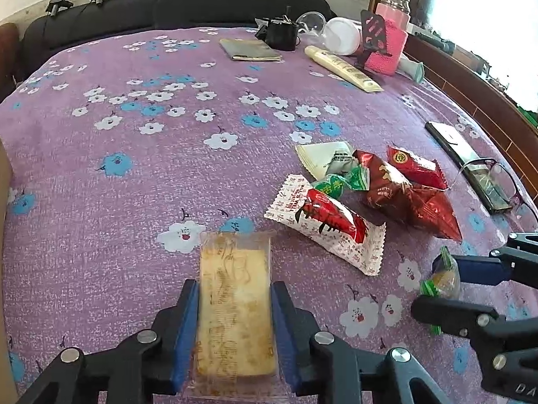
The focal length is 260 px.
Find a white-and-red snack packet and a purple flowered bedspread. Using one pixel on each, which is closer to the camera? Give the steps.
White-and-red snack packet: pixel (301, 207), depth ≈ 14.0 cm
Purple flowered bedspread: pixel (144, 142), depth ≈ 20.0 cm
Comparison: 14.0 < 20.0
Closer to the camera: white-and-red snack packet
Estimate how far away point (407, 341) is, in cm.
11.2
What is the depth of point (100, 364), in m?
0.066
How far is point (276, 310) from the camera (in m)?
0.103
